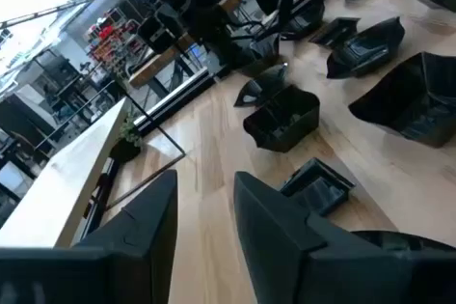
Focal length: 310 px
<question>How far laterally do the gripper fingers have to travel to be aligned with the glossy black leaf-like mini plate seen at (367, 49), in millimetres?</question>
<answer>238 millimetres to the right</answer>
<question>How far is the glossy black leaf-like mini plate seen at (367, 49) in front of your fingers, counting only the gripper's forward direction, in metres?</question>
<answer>0.333 metres</answer>
